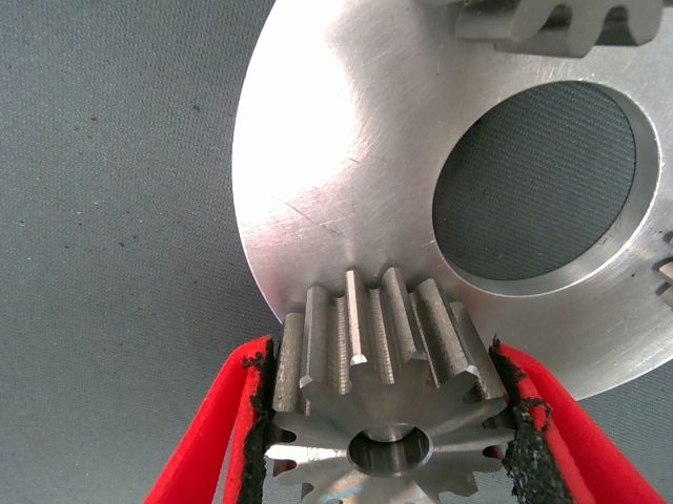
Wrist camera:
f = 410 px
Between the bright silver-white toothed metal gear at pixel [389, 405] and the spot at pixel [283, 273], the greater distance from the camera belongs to the spot at pixel [283, 273].
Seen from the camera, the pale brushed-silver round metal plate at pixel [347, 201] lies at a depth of 93 mm.
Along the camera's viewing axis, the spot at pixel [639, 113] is 89 mm out.
